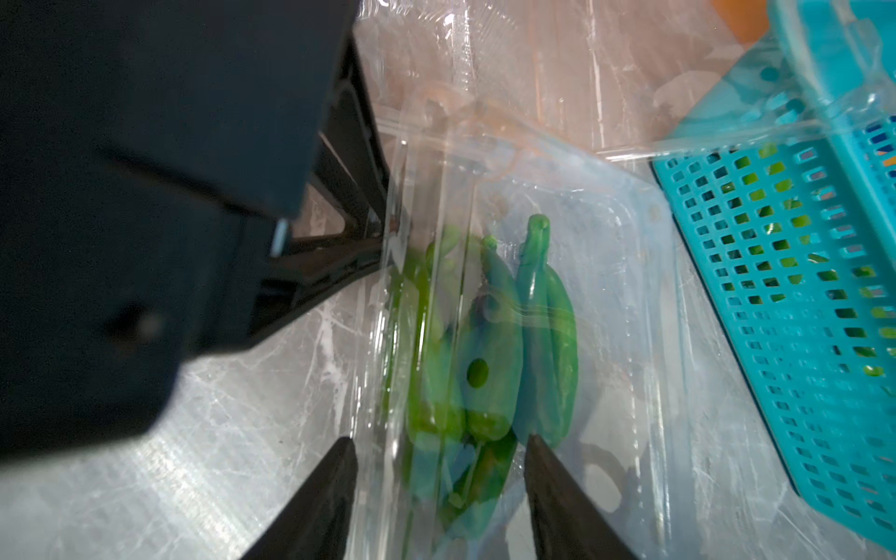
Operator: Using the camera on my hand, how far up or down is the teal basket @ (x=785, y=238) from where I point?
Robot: 2.1 centimetres up.
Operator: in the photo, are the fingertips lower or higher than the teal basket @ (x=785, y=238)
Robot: Lower.
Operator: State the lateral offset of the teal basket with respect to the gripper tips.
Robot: 20.8 centimetres to the right.
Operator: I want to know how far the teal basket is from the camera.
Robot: 19.0 centimetres.
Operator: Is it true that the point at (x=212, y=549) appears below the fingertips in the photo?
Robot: Yes.
